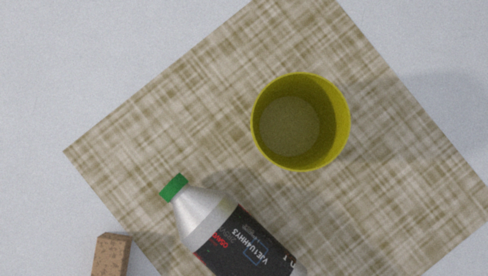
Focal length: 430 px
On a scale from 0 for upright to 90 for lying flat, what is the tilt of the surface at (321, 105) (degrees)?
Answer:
11
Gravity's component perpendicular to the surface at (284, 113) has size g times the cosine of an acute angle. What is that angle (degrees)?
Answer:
0
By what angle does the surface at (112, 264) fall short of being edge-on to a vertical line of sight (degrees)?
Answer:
90
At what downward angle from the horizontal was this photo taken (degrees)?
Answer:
89
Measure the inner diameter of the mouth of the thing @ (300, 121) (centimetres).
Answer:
8.4
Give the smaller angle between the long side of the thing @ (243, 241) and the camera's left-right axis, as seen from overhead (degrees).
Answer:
44
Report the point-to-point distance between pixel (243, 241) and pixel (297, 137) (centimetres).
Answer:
12.9
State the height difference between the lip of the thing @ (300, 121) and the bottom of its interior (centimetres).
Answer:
8.6
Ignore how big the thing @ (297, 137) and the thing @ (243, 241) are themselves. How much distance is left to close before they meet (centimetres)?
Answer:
5.3
